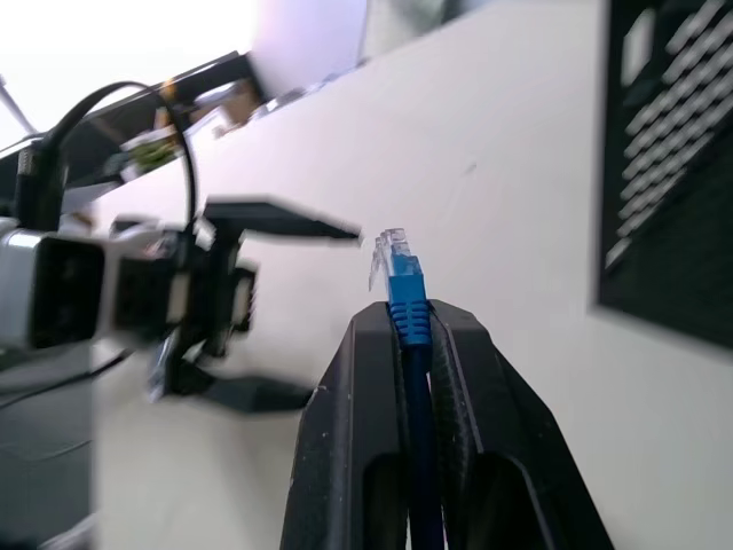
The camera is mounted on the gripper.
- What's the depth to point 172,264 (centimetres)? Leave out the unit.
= 20.9
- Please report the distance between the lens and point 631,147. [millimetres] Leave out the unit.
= 179
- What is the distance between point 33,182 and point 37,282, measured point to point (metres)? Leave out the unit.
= 0.056
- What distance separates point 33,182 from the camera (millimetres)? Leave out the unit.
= 195
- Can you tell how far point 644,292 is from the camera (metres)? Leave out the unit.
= 0.226
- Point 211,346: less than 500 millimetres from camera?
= yes
